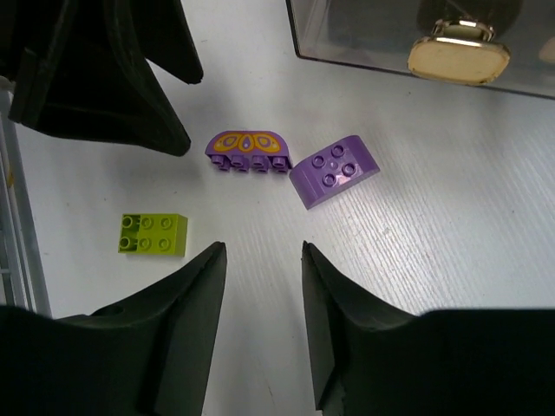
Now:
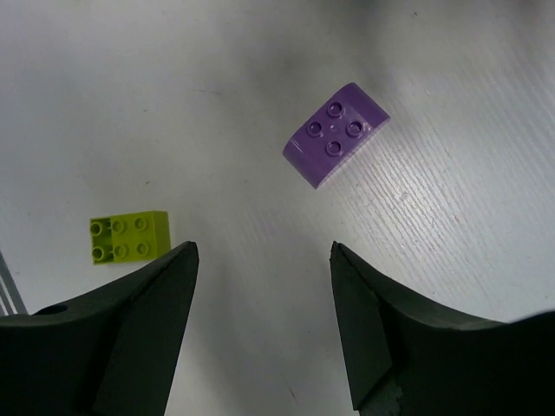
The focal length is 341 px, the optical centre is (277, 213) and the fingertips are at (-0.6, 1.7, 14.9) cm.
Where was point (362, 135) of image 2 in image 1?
[354, 175]
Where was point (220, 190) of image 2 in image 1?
[235, 205]
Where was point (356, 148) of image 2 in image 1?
[349, 185]
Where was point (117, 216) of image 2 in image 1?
[147, 214]
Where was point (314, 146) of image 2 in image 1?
[314, 174]
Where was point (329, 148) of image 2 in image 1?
[326, 179]
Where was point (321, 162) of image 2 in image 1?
[317, 188]
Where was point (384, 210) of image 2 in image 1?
[369, 240]
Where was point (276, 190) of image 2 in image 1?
[281, 210]
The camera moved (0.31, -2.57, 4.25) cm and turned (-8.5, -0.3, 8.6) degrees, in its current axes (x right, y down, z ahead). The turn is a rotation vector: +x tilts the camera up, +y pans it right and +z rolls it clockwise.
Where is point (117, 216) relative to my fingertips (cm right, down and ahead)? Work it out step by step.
Same point in image 1: (147, 214)
Lens distortion: small
Corrected for the turn = (147, 214) rotated by (8.5, 0.3, -8.6) degrees = (146, 183)
Parallax in y = 183 - 216 = -33 px
Pixels from centre = 183 - 213 = -30 px
Depth = (focal length · move down - pixels from centre · move ahead) / parallax = (341 · (-2.57) - (-30) · 4.25) / (-33) = (-876.37 - (-127.5)) / (-33) = -748.87 / (-33) = 22.7 cm
Right of the camera = (x - centre x) · depth / focal length = (117 - 277) · 22.7 / 341 = -10.7 cm
Down from the camera = (y - centre y) · depth / focal length = (216 - 213) · 22.7 / 341 = 0.2 cm
Offset = (right, down, depth) - fingertips = (-10.7, 0.2, 22.7) - (-0.6, 1.7, 14.9) = (-10.1, -1.5, 7.8) cm
Between the fingers? no
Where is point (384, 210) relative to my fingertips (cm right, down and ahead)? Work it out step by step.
Same point in image 1: (369, 240)
Lens distortion: small
Corrected for the turn = (369, 240) rotated by (8.5, 0.3, -8.6) degrees = (370, 175)
Parallax in y = 175 - 210 = -35 px
Pixels from centre = 175 - 213 = -38 px
Depth = (focal length · move down - pixels from centre · move ahead) / parallax = (341 · (-2.57) - (-38) · 4.25) / (-35) = (-876.37 - (-161.5)) / (-35) = -714.87 / (-35) = 20.4 cm
Right of the camera = (x - centre x) · depth / focal length = (384 - 277) · 20.4 / 341 = 6.4 cm
Down from the camera = (y - centre y) · depth / focal length = (210 - 213) · 20.4 / 341 = -0.2 cm
Offset = (right, down, depth) - fingertips = (6.4, -0.2, 20.4) - (-0.6, 1.7, 14.9) = (7.0, -1.9, 5.5) cm
Between the fingers? no
